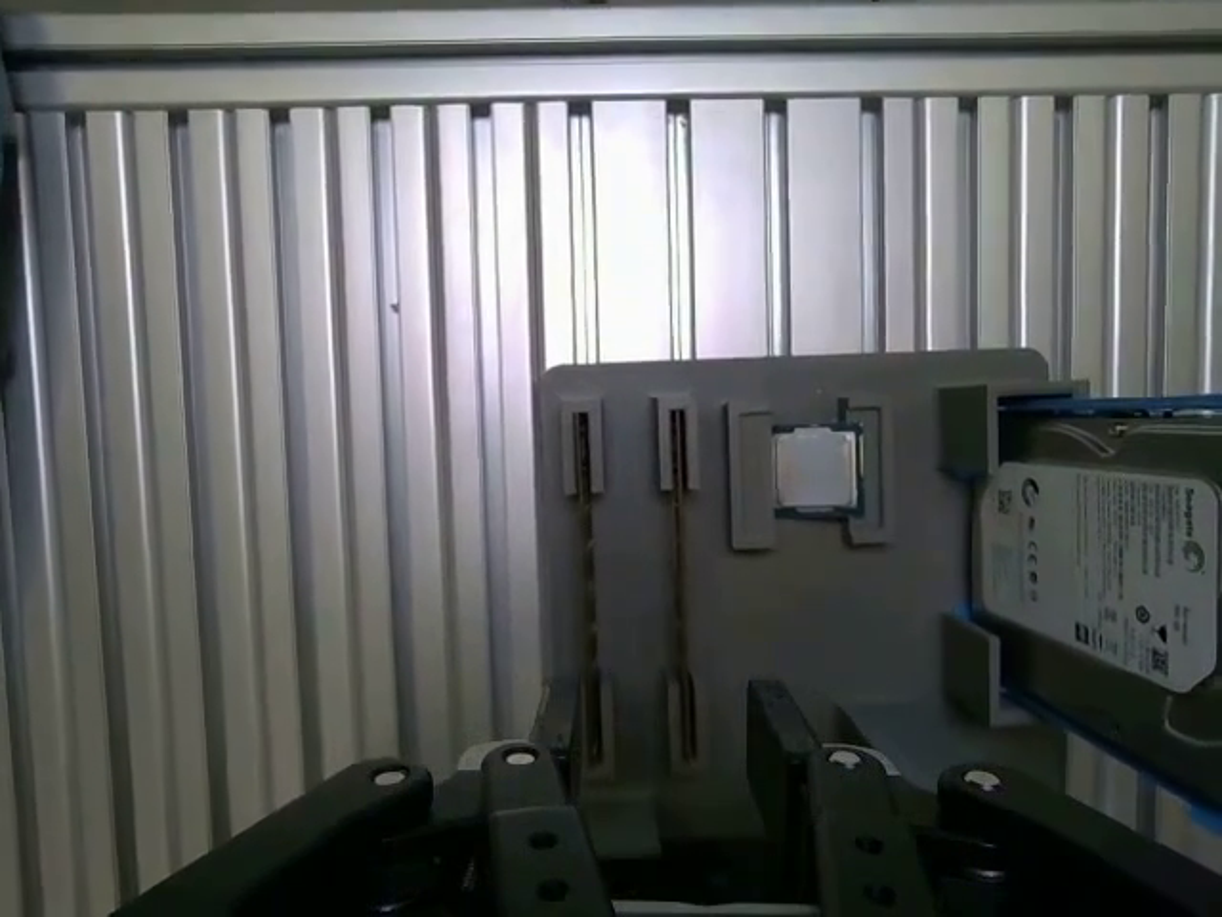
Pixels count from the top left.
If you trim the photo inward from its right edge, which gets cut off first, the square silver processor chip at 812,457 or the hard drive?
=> the hard drive
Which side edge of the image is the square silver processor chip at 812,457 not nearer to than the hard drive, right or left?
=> right
